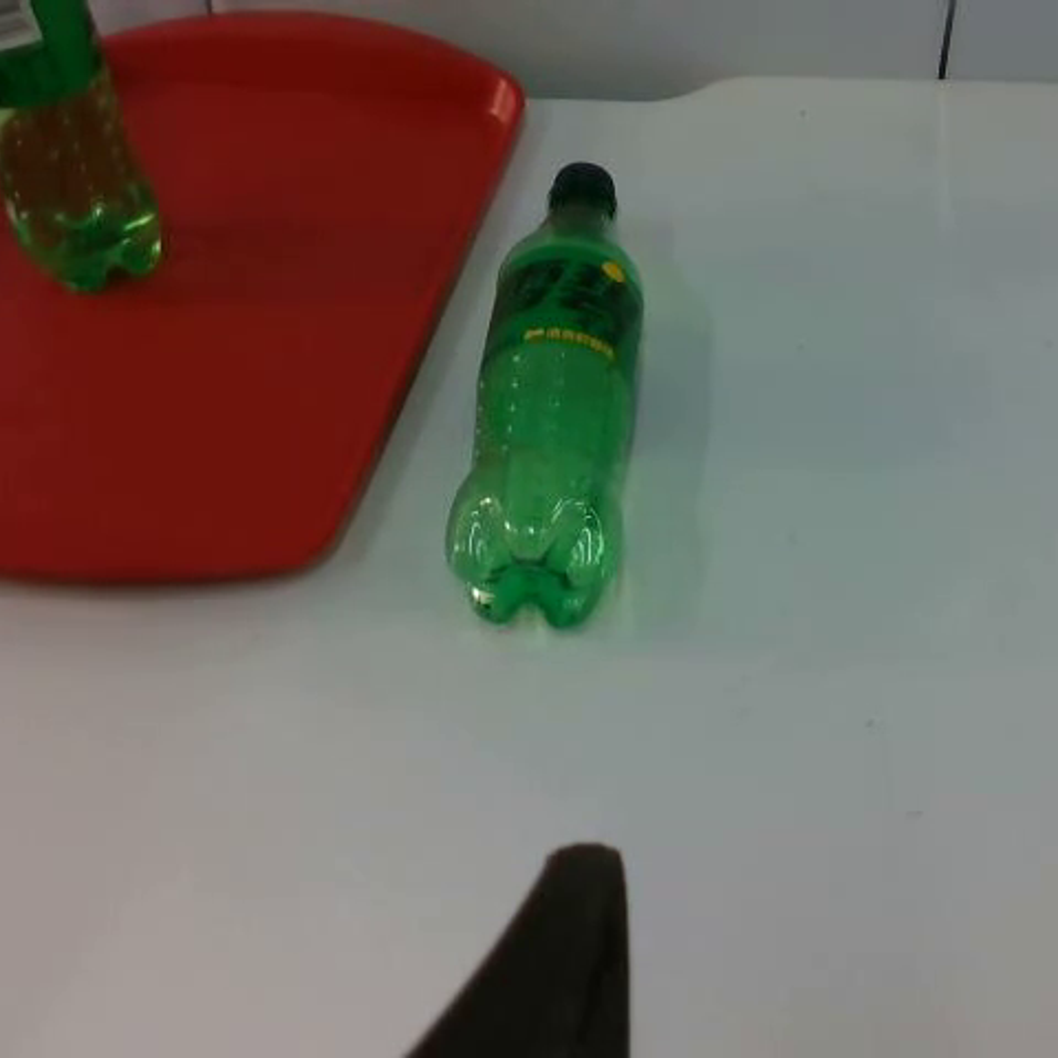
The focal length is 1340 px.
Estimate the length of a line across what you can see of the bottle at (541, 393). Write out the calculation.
Real span ≈ 5.9 cm
Opposite edges: (479, 387), (633, 402)
Span in the image = √((633 − 479)² + (402 − 387)²) = 155 px
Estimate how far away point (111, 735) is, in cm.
46.3
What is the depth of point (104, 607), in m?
0.499
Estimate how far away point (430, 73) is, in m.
0.702
